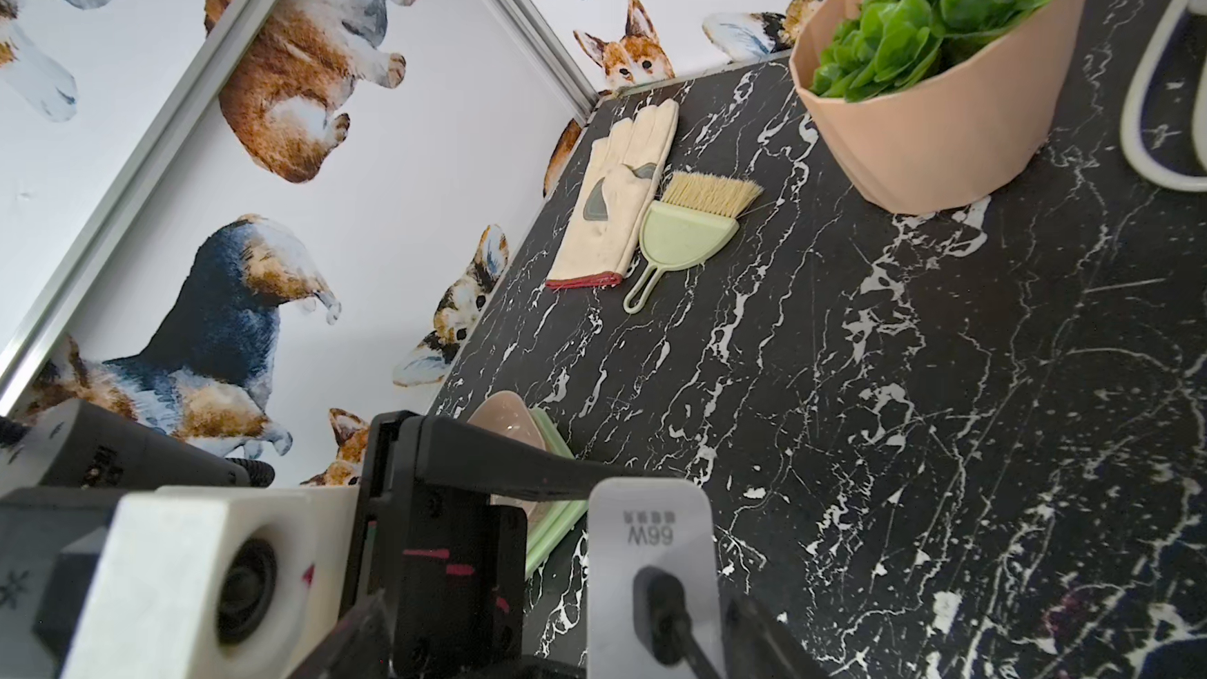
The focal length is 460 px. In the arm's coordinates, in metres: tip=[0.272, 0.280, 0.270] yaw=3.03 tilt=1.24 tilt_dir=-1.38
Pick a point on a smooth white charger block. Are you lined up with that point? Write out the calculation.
Smooth white charger block: at (623, 624)
Where the gripper would land if lowered vertically: (579, 624)
Gap right in the picture ~ 0.009 m
Gap up in the picture ~ 0.000 m
Picture right, in the arm's axes = (cos(yaw), sin(yaw)) = (cos(3.03), sin(3.03)) = (-0.994, 0.111)
Picture up, in the arm's axes = (-sin(yaw), cos(yaw)) = (-0.111, -0.994)
Move = gap right * picture right + gap up * picture up = 0.009 * (-0.994, 0.111) + 0.000 * (-0.111, -0.994) = (-0.009, 0.001) m
Target = tip + move = (0.272, 0.280) + (-0.009, 0.001) = (0.263, 0.281) m
Distance to move = sqrt((-0.009)**2 + 0.001**2) = 0.009 m
Lined up (within 0.02 m)? 0.009 < 0.02, so yes
